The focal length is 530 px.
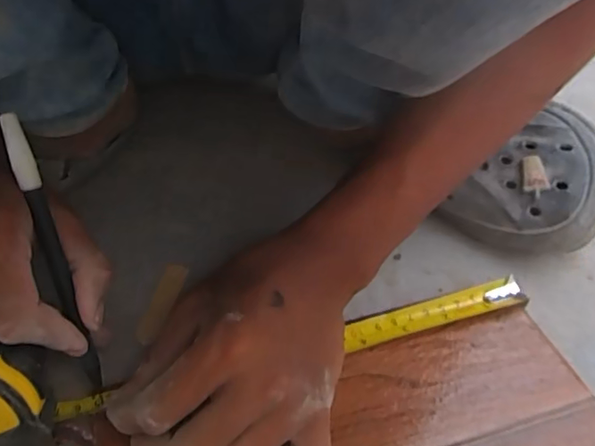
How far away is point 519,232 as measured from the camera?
355mm

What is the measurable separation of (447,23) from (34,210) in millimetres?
200

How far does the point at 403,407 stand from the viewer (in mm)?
280

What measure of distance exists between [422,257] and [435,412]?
4.44 inches

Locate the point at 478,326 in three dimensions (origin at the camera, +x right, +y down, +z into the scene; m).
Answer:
(0.103, 0.060, 0.318)

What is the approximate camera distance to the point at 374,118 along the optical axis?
30.8cm

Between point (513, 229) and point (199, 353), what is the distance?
0.748 ft

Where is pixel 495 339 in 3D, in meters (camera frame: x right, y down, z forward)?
(0.110, 0.066, 0.312)

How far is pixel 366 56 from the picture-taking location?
0.793ft

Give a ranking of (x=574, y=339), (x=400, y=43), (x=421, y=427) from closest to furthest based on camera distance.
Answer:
1. (x=400, y=43)
2. (x=421, y=427)
3. (x=574, y=339)

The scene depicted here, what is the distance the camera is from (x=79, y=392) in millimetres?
277

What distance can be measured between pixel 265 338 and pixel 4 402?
123 mm

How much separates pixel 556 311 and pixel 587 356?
3.1 centimetres

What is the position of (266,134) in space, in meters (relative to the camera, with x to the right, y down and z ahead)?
(-0.027, -0.072, 0.427)

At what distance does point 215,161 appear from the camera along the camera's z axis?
1.352ft

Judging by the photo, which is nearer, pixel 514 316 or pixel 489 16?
pixel 489 16

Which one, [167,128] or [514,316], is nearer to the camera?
[514,316]

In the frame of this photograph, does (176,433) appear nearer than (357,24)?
No

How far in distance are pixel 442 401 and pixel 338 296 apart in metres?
0.075

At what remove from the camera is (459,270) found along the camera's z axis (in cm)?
35.8

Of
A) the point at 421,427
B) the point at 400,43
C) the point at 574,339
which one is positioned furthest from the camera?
the point at 574,339

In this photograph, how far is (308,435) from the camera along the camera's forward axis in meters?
0.244

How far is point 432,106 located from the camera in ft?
0.945
